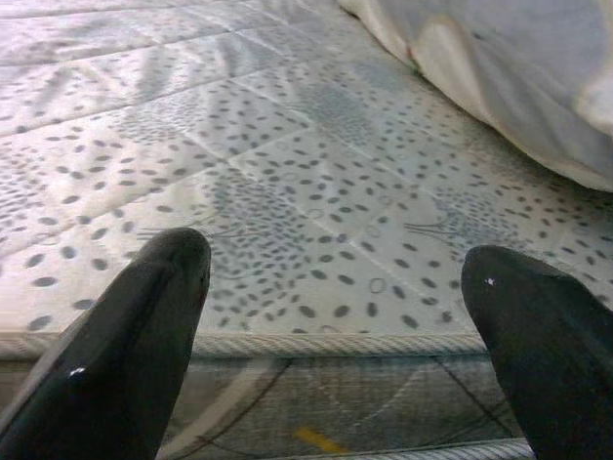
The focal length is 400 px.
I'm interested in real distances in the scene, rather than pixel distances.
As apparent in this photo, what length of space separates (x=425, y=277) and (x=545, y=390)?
154 mm

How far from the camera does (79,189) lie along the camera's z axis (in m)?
0.225

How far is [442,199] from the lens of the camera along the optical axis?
0.287 m

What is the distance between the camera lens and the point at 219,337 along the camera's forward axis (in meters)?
0.172

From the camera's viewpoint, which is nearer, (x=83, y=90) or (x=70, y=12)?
(x=83, y=90)

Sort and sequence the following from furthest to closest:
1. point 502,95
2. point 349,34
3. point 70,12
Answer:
1. point 349,34
2. point 70,12
3. point 502,95

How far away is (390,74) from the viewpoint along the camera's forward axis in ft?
1.510

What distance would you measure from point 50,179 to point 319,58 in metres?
0.323

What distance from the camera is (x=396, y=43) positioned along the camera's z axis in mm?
494

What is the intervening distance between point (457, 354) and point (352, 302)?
0.056 metres

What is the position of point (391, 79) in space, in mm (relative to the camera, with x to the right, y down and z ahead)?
(97, -169, 448)

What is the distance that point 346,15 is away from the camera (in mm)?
612

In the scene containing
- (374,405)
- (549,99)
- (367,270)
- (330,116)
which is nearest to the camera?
(374,405)

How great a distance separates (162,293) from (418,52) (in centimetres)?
44.9

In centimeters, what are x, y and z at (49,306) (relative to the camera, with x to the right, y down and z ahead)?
(-10.8, 3.2, 17.0)

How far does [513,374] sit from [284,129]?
10.38 inches

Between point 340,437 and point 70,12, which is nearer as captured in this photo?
point 340,437

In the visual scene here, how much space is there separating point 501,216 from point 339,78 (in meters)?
0.226

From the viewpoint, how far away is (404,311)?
202 millimetres

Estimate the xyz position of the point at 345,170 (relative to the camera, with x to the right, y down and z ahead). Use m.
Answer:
(0.028, -0.042, 0.286)

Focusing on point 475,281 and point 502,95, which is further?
point 502,95

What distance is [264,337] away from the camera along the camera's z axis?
0.176 meters

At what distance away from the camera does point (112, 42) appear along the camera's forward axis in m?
0.385
